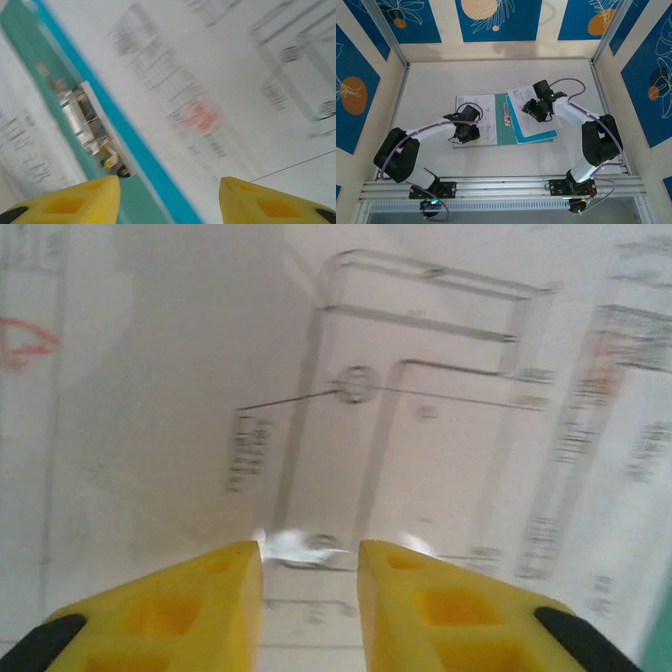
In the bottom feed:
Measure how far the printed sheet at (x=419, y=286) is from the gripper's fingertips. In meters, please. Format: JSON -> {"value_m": 0.061}
